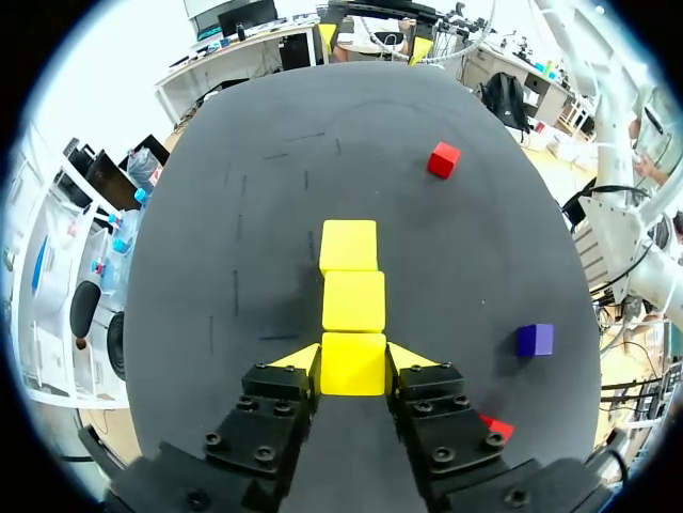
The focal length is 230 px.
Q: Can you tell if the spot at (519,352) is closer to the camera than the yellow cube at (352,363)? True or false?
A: false
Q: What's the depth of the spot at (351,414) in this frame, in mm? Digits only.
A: 162
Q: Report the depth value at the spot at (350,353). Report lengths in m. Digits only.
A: 0.095
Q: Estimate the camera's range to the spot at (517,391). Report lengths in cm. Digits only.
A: 15.5
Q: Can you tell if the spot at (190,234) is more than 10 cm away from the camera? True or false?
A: true
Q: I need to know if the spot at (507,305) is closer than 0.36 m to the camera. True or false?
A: true
